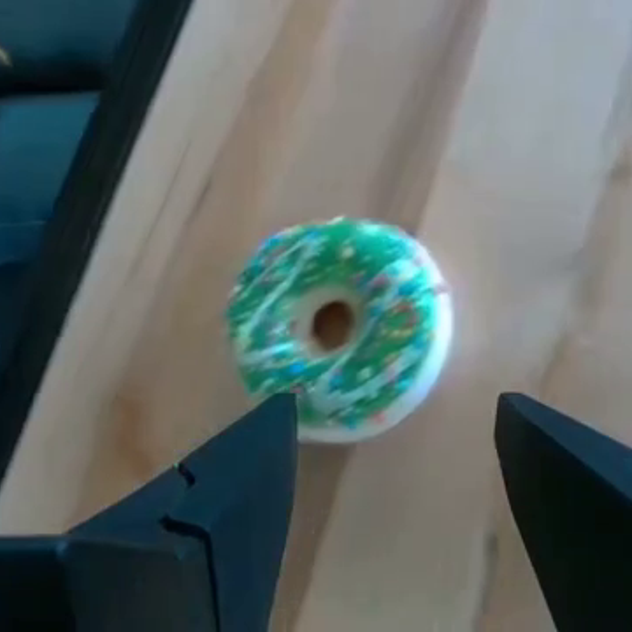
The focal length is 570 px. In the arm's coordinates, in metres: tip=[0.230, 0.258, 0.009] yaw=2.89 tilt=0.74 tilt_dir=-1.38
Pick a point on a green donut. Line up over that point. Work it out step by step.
Green donut: at (337, 329)
Where the gripper would land: (435, 426)
Error right in the image ~ -0.016 m
Error up in the image ~ 0.020 m
Image right, in the arm's axes = (cos(yaw), sin(yaw)) = (cos(2.89), sin(2.89)) = (-0.969, 0.249)
Image up, in the arm's axes = (-sin(yaw), cos(yaw)) = (-0.249, -0.969)
Move = error right * image right + error up * image up = -0.016 * (-0.969, 0.249) + 0.020 * (-0.249, -0.969) = (0.011, -0.023) m
Goal = tip + move = (0.230, 0.258) + (0.011, -0.023) = (0.241, 0.235) m
Distance to move = sqrt(0.011**2 + (-0.023)**2) = 0.025 m
Lined up before the move (within 0.02 m)? 0.025 >= 0.02, so no
